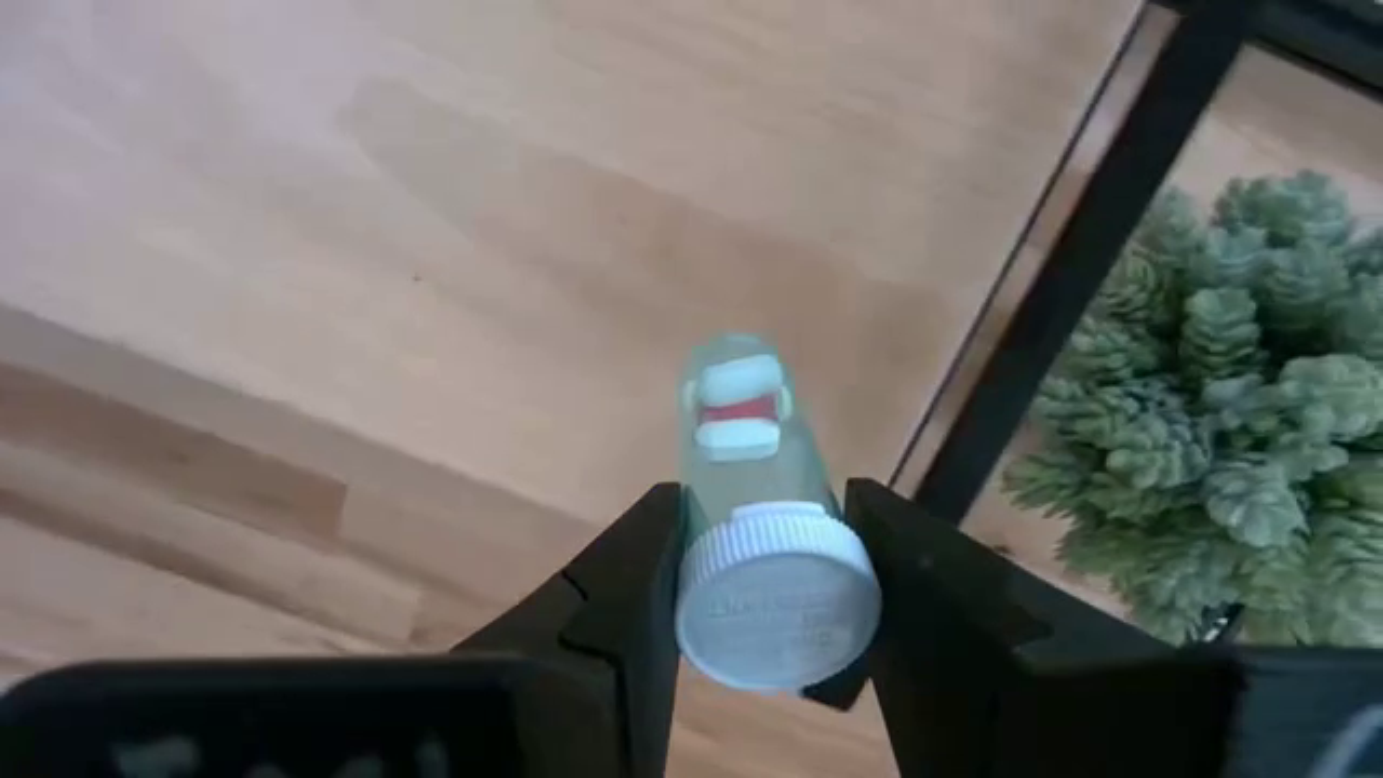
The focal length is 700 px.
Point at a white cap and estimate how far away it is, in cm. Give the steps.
Position in the image: (781, 586)
Endpoints: (679, 596), (878, 596)
Apparent span = 878 - 679 = 199 px
True span ≈ 2.4 cm
Depth = focal length × true span / apparent span = 700 × 2.4 / 199 = 8.4 cm
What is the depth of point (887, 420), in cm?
16.2
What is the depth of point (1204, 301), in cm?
19.3
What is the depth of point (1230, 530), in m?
0.18
